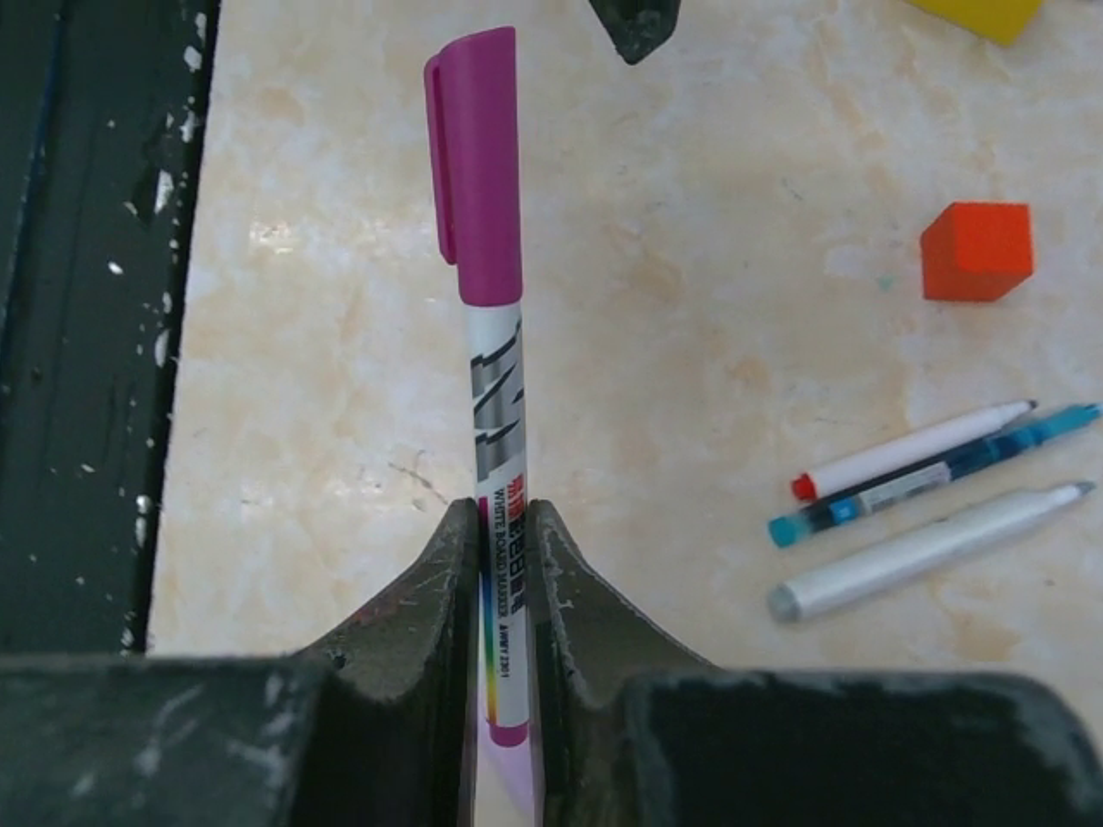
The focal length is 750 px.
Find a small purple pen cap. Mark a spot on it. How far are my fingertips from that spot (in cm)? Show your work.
Where the fingertips would meet: at (507, 521), depth ≈ 14.9 cm
Small purple pen cap: at (474, 68), depth ≈ 11.0 cm
Ahead = object depth − fingertip depth = 11.0 − 14.9 = -3.9 cm
Right of the fingertips ≈ -0.4 cm
Down from the fingertips ≈ -7.2 cm
Straight-line distance = √(ahead² + right² + down²) = √((-3.9)² + (-0.4)² + (-7.2)²) = 8.2 cm
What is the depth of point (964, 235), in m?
0.24
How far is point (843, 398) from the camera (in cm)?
25.7
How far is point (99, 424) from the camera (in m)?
0.27
